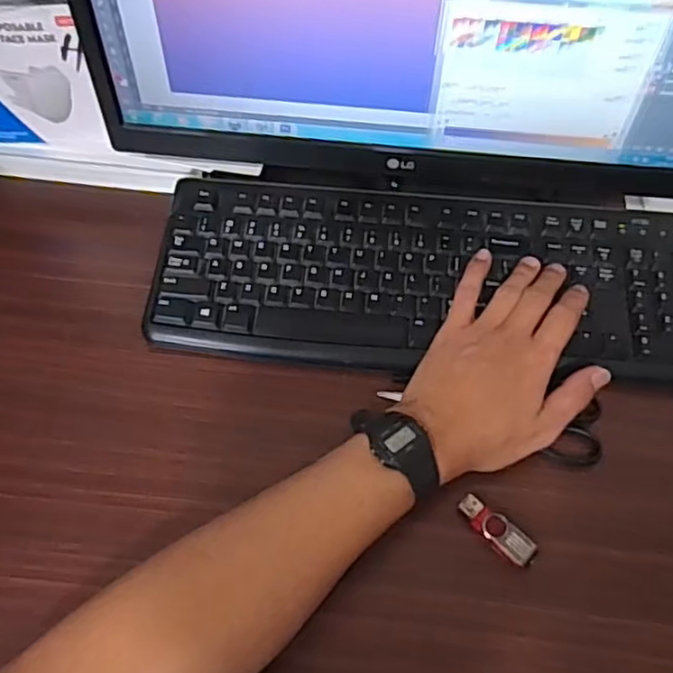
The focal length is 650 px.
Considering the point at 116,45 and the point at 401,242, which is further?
the point at 401,242

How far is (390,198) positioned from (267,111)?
128mm

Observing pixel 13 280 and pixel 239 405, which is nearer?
pixel 239 405

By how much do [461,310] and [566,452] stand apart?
0.395 ft

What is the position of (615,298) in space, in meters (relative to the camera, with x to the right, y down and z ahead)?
(0.211, -0.029, 0.492)

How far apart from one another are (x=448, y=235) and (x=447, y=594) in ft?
0.88

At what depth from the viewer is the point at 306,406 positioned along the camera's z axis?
1.506 ft

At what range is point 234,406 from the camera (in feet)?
1.50

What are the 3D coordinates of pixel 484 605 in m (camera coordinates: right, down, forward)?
(0.089, 0.162, 0.394)

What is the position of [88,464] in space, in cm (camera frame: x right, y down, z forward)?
(-16.7, 8.6, 44.2)

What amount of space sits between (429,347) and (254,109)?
0.689 ft

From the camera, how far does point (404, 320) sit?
1.587 feet

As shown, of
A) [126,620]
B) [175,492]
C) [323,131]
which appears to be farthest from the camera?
[323,131]

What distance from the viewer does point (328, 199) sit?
21.00 inches

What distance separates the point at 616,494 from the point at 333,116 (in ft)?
1.07

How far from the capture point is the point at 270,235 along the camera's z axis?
51.6 centimetres

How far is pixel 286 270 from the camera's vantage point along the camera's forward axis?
0.50 meters

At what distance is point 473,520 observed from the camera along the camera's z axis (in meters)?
0.42

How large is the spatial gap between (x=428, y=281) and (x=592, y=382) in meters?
0.14

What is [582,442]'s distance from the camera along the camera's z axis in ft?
1.48

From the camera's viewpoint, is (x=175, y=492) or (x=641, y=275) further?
(x=641, y=275)

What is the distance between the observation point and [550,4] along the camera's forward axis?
384 millimetres

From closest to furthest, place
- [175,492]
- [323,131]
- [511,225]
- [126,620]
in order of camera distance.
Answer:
1. [126,620]
2. [175,492]
3. [323,131]
4. [511,225]
